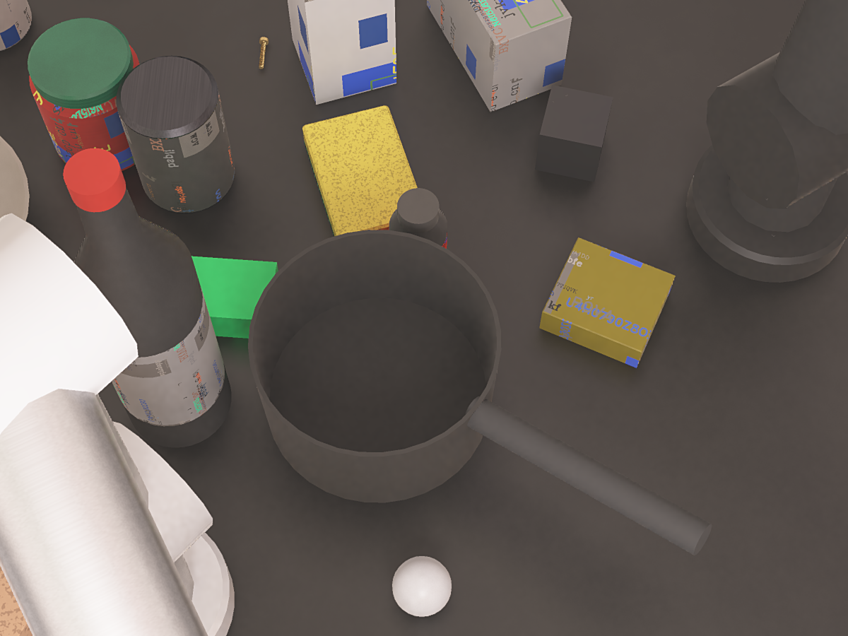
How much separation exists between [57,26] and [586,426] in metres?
0.49

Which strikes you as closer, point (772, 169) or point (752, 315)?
point (772, 169)

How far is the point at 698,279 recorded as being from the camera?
104.0 centimetres

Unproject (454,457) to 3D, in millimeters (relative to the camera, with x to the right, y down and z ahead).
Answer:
(21, 96, 932)

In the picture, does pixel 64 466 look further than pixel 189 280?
No

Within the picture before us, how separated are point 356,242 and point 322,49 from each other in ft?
0.61

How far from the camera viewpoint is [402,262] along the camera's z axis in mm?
977

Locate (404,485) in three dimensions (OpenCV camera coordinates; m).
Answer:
(-0.013, 0.114, 0.929)

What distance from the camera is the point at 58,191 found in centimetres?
107.4

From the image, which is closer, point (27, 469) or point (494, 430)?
point (27, 469)

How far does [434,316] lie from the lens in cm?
102.0

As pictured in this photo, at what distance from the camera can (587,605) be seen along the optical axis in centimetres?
92.3

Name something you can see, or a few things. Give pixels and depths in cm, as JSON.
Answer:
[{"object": "sponge", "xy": [358, 169], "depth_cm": 105.6}, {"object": "bolt", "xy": [263, 49], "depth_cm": 113.3}]

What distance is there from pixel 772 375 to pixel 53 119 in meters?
0.57

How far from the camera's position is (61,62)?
100.5 cm

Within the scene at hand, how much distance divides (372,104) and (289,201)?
0.372 feet

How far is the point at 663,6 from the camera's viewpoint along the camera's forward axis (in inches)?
45.75

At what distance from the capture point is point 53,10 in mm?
1157
